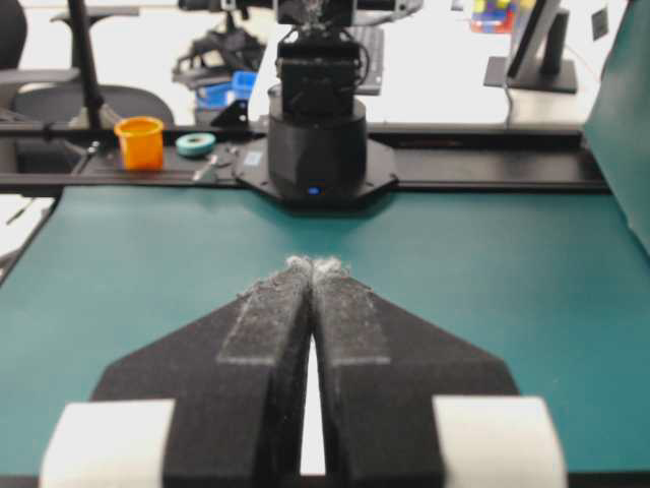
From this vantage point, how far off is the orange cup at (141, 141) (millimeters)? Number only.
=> 839
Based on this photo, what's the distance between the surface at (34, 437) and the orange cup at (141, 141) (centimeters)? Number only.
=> 45.2
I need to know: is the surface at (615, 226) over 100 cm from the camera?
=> no
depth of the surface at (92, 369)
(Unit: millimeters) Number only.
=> 539
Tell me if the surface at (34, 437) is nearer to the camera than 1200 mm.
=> yes
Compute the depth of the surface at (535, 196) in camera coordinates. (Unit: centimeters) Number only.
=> 82.1
